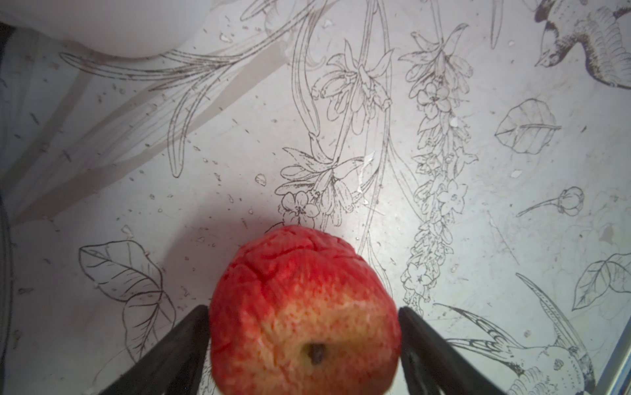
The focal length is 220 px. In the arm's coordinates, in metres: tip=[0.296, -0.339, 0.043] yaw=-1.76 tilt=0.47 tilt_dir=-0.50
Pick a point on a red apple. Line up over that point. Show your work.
Red apple: pixel (305, 331)
Spot straight below the gripper: (305, 318)
Offset right in the image: about -0.005 m
Offset up in the image: about 0.013 m (measured in the arm's xy plane; from this camera angle, the point appears below the landing spot)
Image right, in the arm's axes = (cos(yaw), sin(yaw)) = (cos(-1.76), sin(-1.76)) = (-0.188, -0.982)
Image up, in the arm's axes = (-sin(yaw), cos(yaw)) = (0.982, -0.188)
Move = offset right * image right + offset up * image up = -0.005 * (-0.188, -0.982) + 0.013 * (0.982, -0.188) = (0.014, 0.002) m
New position = tip + move = (0.296, -0.339) + (0.014, 0.002) = (0.310, -0.337) m
Length of the move = sqrt(0.014^2 + 0.002^2) = 0.014 m
Already lined up (within 0.02 m)? 0.014 < 0.02, so yes
